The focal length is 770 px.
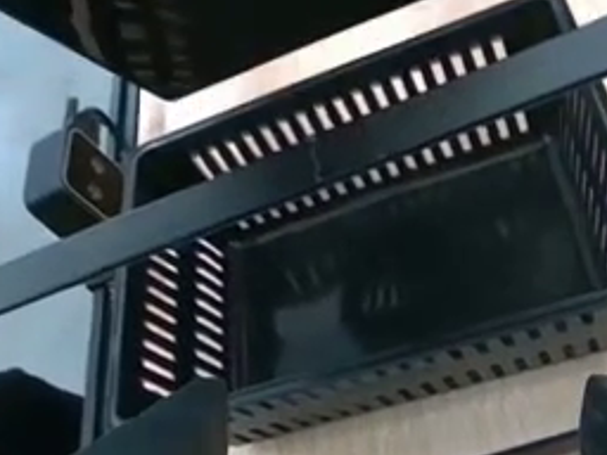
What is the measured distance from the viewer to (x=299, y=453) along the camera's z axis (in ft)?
0.825

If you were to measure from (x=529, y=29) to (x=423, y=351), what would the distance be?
0.112 m

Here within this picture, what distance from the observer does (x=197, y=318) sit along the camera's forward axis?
277 millimetres

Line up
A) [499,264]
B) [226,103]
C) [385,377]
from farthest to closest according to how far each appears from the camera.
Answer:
[226,103]
[499,264]
[385,377]

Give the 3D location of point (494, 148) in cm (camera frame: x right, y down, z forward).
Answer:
(7.0, -2.9, 27.8)

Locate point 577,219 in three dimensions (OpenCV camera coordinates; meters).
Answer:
(0.090, -0.003, 0.248)

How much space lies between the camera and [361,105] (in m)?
0.267

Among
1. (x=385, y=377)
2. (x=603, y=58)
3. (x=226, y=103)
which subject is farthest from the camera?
(x=226, y=103)

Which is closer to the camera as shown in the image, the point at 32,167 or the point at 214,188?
the point at 214,188

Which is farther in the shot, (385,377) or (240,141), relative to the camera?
(240,141)

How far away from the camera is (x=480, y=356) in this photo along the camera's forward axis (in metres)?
0.212

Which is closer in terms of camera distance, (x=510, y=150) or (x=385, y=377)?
(x=385, y=377)

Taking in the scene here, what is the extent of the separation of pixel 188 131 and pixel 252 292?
0.220 feet

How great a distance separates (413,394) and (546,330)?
5.1 cm

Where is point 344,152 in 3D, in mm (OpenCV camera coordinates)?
(7, -11, 120)

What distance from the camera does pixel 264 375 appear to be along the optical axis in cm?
27.7

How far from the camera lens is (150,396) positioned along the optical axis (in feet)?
0.796

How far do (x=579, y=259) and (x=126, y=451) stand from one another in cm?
19.6

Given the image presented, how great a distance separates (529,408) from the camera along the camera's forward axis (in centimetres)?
22.0

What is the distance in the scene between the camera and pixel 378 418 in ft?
0.794

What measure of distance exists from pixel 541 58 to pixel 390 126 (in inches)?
0.96

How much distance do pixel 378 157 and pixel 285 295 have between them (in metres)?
0.178

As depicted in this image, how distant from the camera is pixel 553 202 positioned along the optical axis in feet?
0.846
